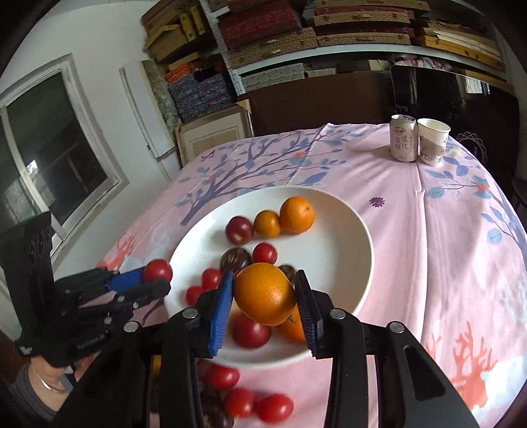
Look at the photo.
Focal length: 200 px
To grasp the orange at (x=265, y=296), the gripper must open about 33 millimetres.
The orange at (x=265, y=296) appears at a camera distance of 103 millimetres.
